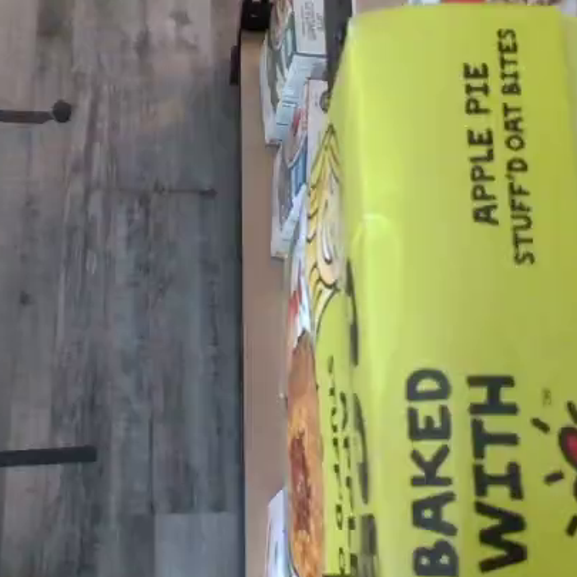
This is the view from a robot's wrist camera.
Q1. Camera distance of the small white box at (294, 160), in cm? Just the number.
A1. 93.3

